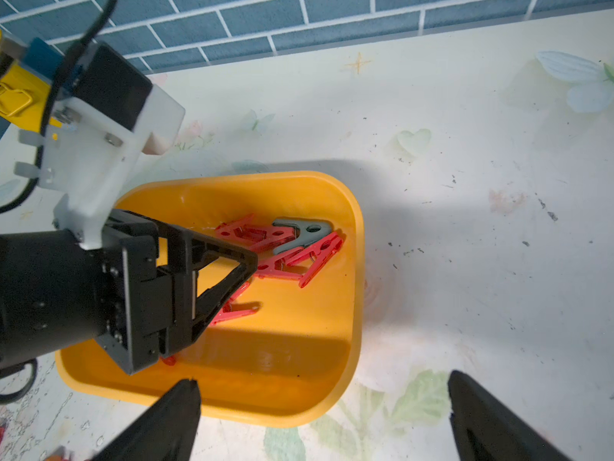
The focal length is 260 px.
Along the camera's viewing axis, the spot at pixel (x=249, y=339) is 238 millimeters out.
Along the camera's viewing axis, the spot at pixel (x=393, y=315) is 216 millimeters out.
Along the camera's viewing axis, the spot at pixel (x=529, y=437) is 61 millimeters out.
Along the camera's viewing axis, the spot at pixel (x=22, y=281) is 108 millimeters out.
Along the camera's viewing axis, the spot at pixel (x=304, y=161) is 305 millimeters out.
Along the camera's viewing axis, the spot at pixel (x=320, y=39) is 398 millimeters out.
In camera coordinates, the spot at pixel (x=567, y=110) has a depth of 246 millimeters.
